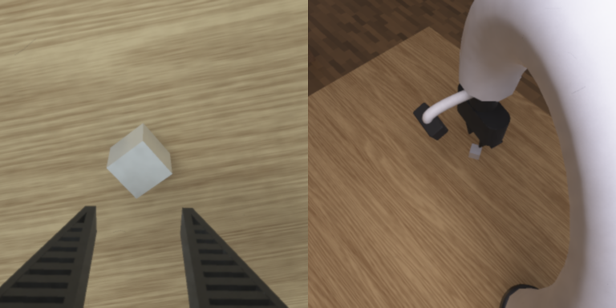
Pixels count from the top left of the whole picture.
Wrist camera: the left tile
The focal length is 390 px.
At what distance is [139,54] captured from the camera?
0.191 m

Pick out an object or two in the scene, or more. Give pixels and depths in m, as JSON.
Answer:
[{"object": "block", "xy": [140, 161], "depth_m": 0.190}]

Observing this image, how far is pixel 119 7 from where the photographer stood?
0.593 feet

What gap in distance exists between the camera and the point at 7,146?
21.1 centimetres

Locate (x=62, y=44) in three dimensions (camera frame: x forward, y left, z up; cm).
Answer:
(18.8, 4.4, 5.3)

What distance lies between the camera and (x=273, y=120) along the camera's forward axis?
0.207m

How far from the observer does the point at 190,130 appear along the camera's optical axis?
20.9cm

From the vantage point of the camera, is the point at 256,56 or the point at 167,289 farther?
the point at 167,289

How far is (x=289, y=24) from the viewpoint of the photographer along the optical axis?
0.185 meters

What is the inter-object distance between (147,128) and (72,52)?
5.4cm

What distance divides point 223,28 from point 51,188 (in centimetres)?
12.8

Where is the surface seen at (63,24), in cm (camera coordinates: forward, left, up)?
(18.4, 4.3, 6.1)

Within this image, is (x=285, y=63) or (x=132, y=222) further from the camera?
(x=132, y=222)

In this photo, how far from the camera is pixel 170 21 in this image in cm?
18.4

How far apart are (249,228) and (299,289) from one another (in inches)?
2.51

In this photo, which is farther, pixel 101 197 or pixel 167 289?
pixel 167 289

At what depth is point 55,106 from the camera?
0.201 metres

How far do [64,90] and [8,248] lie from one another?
111 mm
